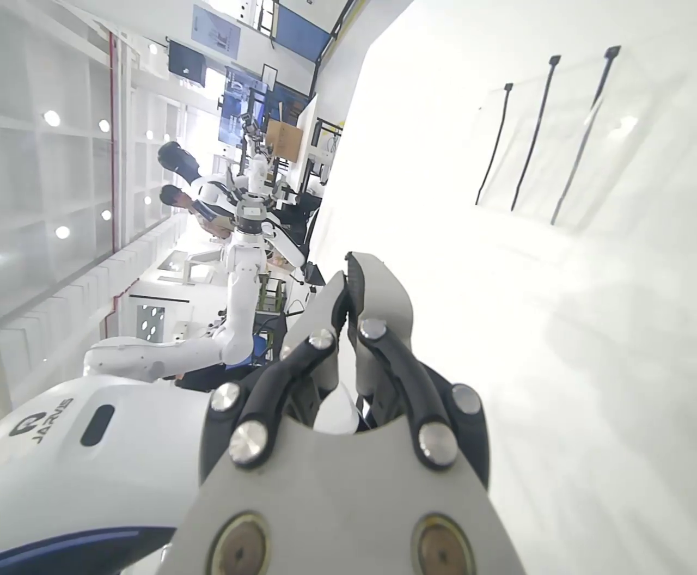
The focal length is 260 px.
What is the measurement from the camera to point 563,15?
7.84 inches

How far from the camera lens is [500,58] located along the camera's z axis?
0.251 meters

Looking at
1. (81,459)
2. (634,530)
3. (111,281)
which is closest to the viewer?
(634,530)

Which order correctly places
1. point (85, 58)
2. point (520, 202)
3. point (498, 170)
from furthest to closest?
point (85, 58)
point (498, 170)
point (520, 202)

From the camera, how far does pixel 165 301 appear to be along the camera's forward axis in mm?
5291

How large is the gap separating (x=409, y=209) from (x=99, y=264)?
6.361 metres

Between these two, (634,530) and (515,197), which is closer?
(634,530)

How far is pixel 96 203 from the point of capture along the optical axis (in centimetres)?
432.3

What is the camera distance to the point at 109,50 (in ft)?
12.650

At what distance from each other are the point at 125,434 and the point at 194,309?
6064 mm

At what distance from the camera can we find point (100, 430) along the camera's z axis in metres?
0.363

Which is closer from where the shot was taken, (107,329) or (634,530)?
(634,530)

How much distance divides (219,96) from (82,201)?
2965 millimetres

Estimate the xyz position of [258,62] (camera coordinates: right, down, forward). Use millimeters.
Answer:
(-1691, -3773, 4331)

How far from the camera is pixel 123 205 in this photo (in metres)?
4.743

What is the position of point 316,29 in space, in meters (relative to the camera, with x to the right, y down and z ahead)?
(-0.589, -3.870, 3.851)

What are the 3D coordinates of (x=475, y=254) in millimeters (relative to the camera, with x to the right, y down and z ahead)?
(120, -20, 239)

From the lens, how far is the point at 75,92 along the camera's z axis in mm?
3571

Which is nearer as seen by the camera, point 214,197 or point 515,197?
point 515,197

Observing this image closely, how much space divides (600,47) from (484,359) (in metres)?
0.244

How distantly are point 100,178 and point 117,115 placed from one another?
1146mm

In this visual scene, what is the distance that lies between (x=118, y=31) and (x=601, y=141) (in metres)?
6.409

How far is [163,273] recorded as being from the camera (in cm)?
552.7
